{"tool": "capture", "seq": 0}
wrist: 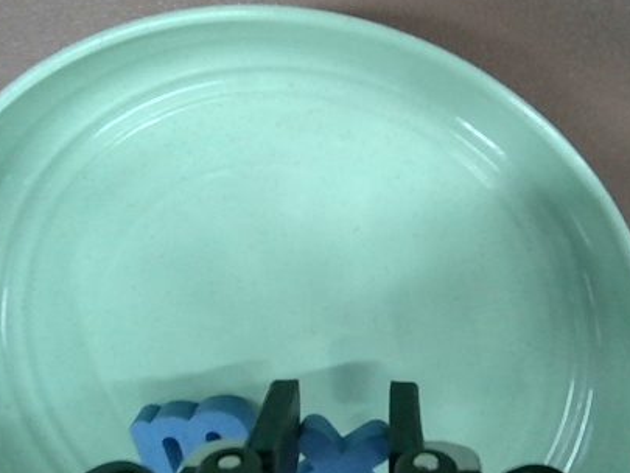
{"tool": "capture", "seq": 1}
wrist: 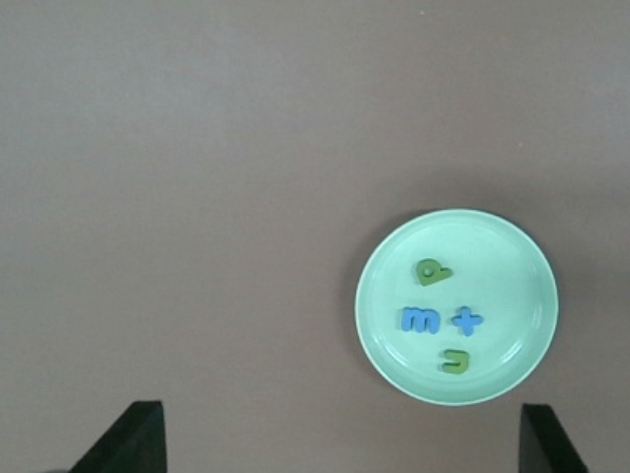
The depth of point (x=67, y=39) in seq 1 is 60.0cm.
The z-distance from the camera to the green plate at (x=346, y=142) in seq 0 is 15.9cm.
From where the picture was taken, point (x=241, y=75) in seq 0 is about 15.4cm away.
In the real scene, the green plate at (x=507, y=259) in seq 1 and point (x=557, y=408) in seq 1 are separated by 17.4cm, point to point.
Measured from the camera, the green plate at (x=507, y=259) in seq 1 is 59.3cm away.
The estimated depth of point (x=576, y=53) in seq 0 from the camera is 14.8cm.
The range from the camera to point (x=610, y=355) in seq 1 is 60.7cm.
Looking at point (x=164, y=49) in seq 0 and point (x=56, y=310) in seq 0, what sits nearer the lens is point (x=164, y=49) in seq 0.
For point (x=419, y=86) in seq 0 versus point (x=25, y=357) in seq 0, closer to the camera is point (x=419, y=86) in seq 0.
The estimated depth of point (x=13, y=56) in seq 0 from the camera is 17.1cm.
